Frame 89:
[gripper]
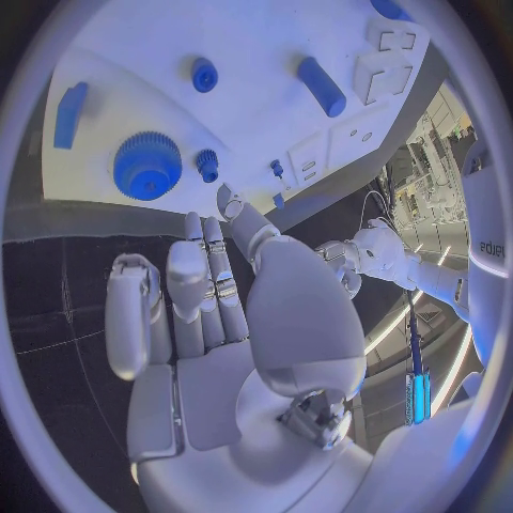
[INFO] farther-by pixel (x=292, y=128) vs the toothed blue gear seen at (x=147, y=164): 5.3 cm.
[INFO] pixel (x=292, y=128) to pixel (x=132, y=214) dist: 21.4 cm.
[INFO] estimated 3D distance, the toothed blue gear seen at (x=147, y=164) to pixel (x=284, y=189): 26.4 cm.
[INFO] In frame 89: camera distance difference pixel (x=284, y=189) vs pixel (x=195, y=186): 12.7 cm.
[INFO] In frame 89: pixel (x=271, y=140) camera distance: 14.9 cm.
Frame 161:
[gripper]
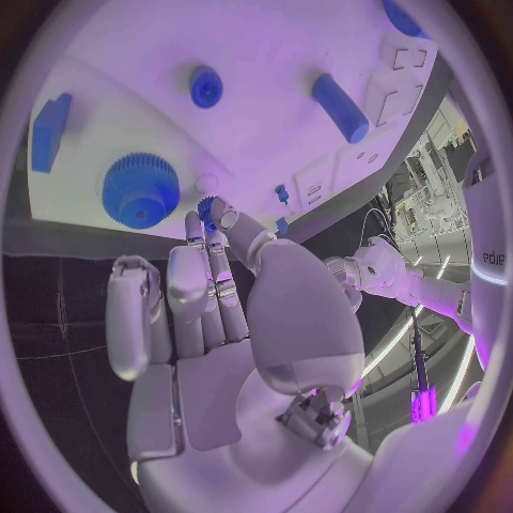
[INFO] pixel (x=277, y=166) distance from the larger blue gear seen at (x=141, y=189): 13.2 cm.
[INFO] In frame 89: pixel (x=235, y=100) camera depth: 8.7 cm.
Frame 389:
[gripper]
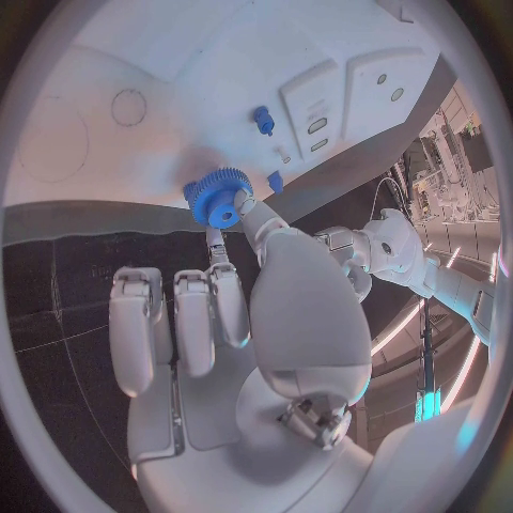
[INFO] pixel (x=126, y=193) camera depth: 11.2 cm.
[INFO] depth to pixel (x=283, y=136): 14.4 cm.
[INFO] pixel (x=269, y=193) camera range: 28.0 cm.
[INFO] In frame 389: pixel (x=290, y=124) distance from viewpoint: 12.9 cm.
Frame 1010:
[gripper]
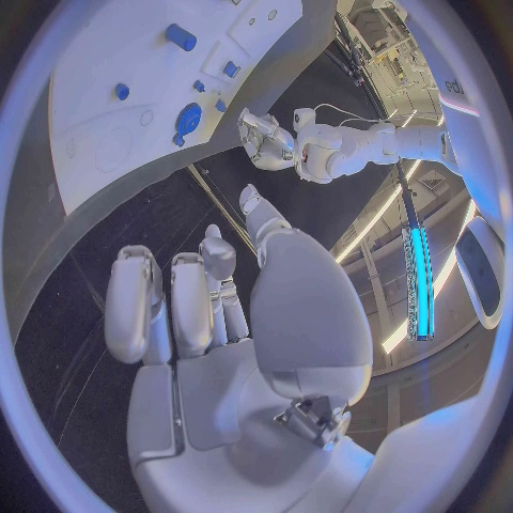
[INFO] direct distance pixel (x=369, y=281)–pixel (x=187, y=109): 317.3 cm.
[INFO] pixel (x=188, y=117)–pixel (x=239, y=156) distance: 89.4 cm.
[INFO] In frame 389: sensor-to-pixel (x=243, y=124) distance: 11.3 cm.
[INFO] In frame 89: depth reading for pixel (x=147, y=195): 10.7 cm.
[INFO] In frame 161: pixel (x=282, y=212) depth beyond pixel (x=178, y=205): 13.6 cm.
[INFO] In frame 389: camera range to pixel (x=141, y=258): 51.9 cm.
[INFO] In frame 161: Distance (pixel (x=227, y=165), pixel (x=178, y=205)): 6.1 cm.
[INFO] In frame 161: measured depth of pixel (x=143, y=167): 7.2 cm.
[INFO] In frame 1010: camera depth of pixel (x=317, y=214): 118.2 cm.
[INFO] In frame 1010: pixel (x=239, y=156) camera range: 101.0 cm.
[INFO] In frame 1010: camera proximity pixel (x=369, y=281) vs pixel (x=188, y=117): Pixel (x=188, y=117).
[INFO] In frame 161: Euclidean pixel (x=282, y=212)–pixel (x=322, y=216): 22.2 cm.
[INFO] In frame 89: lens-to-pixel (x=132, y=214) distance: 14.3 cm.
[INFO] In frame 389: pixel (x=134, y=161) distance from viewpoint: 8.9 cm.
